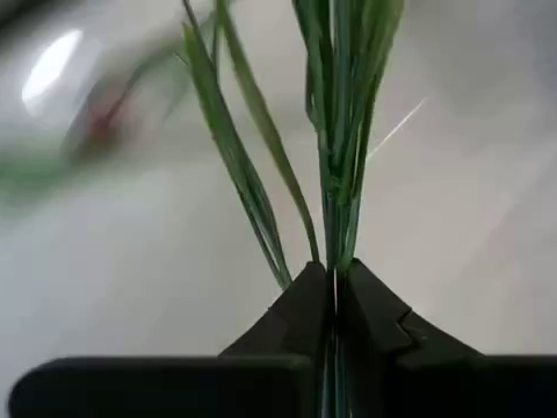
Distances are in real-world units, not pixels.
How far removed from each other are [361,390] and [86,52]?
1.341 feet

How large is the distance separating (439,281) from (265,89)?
23.2cm

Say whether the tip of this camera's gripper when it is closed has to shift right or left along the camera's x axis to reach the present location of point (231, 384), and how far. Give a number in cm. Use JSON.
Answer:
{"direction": "left", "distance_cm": 1.9}

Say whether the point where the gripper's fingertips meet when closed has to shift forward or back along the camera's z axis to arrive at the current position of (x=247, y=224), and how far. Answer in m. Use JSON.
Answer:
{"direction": "forward", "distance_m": 0.199}

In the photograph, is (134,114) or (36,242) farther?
(134,114)

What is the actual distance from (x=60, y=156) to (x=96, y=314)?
14.2 centimetres

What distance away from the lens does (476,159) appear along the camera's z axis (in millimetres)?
335

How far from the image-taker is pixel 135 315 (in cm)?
27.8

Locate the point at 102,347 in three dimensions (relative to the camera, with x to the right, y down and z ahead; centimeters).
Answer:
(-12.4, 9.8, 26.9)

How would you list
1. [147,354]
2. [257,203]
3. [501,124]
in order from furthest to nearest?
[501,124], [257,203], [147,354]

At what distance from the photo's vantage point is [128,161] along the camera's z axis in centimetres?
32.7

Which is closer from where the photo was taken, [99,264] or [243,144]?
[99,264]

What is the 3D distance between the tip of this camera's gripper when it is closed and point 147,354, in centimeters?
20.9

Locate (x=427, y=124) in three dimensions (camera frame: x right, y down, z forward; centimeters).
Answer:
(14.1, -8.0, 34.9)

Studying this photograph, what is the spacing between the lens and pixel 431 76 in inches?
14.69

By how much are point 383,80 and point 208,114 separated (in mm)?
174

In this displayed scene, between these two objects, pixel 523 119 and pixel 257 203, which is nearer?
pixel 257 203

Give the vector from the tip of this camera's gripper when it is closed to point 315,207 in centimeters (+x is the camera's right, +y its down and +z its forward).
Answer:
(1.6, -2.2, 20.6)

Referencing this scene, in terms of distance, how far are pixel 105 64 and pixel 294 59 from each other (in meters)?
0.18

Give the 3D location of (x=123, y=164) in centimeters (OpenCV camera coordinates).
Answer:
(-13.2, -3.8, 32.6)

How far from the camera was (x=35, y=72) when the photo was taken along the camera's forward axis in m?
0.36

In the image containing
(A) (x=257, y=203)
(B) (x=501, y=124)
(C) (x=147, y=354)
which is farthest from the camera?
(B) (x=501, y=124)

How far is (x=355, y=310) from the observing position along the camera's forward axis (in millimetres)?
76

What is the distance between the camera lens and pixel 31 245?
0.975 feet

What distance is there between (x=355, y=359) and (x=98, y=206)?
287mm

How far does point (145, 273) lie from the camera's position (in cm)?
29.0

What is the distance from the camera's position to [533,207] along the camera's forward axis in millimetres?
317
